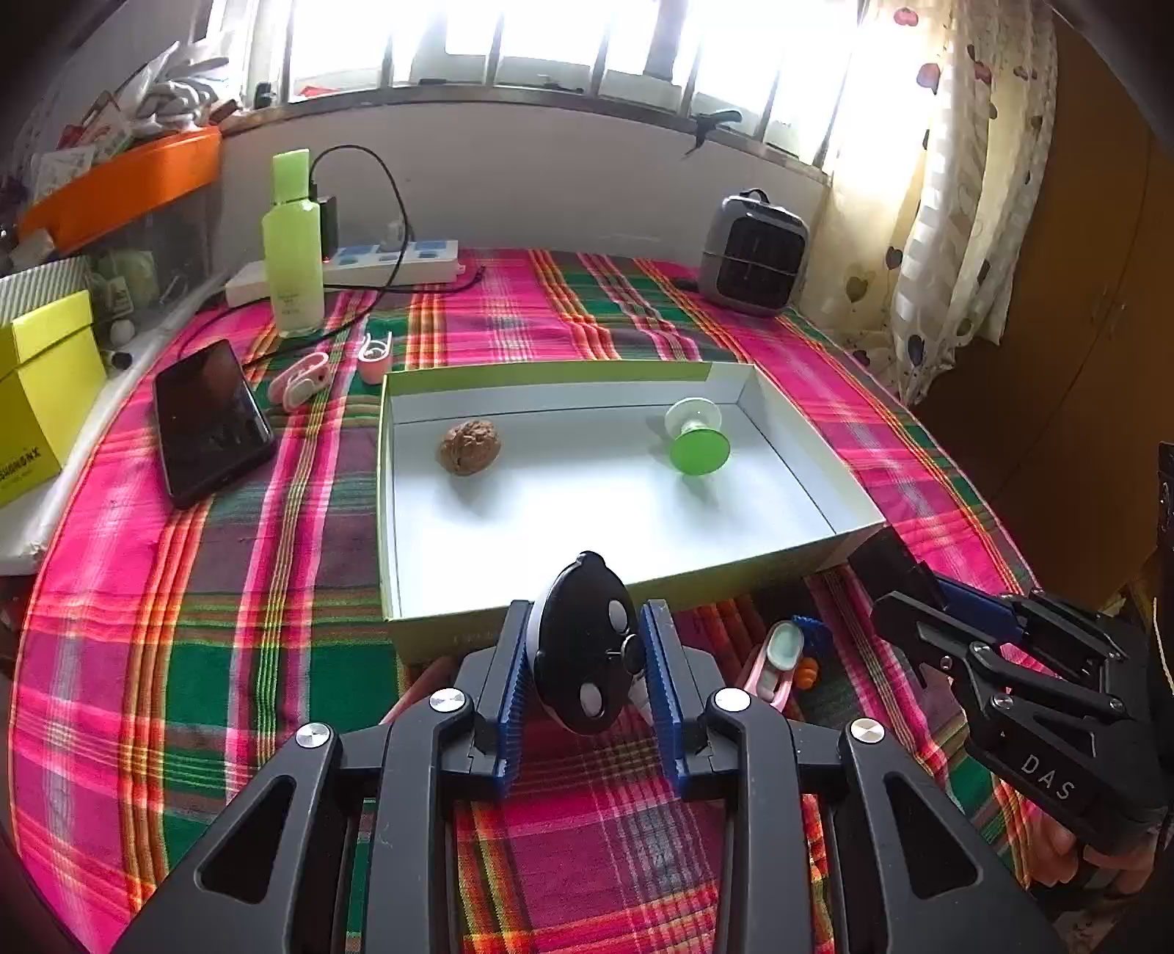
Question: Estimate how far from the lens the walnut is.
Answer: That's 8.1 inches.

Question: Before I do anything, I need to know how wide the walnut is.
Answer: That'd be about 1.2 inches.

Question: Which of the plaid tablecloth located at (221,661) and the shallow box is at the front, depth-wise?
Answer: It's the plaid tablecloth.

